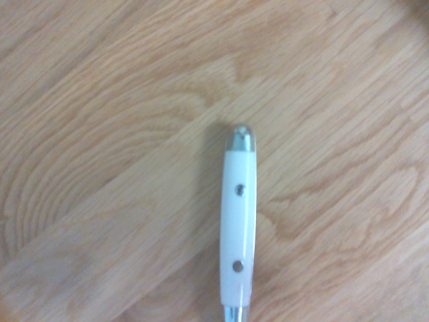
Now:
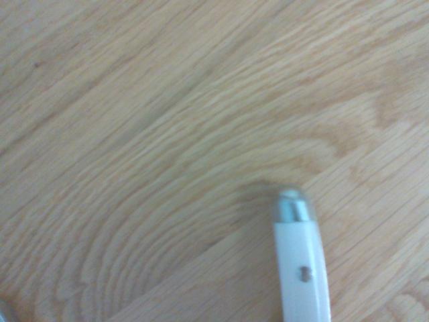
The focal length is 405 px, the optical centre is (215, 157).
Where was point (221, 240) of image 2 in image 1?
[115, 176]
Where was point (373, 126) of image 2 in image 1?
[234, 81]
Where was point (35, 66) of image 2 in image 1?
out of view
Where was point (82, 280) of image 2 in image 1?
[5, 213]
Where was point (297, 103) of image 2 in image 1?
[175, 64]
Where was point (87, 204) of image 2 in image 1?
[7, 151]
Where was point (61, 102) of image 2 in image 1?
out of view
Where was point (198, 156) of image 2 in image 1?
[95, 109]
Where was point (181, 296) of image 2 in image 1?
[85, 220]
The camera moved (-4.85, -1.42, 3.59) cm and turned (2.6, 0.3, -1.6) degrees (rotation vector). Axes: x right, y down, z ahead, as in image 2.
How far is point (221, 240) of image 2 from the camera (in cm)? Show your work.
Same point in image 1: (115, 176)
Lens distortion: small
With the camera's turn undone = (115, 176) rotated by (-2.6, -0.3, 1.6) degrees = (112, 192)
Disparity in x = 112 - 221 = -109 px
Pixels from centre = 112 - 215 = -103 px
Depth = (focal length * move right - pixels from centre * move ahead) / disparity = (405 * (-4.85) - (-103) * 3.59) / (-109) = (-1964.25 - (-369.77)) / (-109) = -1594.48 / (-109) = 14.6 cm
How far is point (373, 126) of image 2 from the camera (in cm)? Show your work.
Same point in image 1: (234, 81)
Lens distortion: small
With the camera's turn undone = (234, 81) rotated by (-2.6, -0.3, 1.6) degrees = (234, 100)
Disparity in x = 234 - 373 = -139 px
Pixels from centre = 234 - 215 = 19 px
Depth = (focal length * move right - pixels from centre * move ahead) / disparity = (405 * (-4.85) - 19 * 3.59) / (-139) = (-1964.25 - 68.21) / (-139) = -2032.46 / (-139) = 14.6 cm
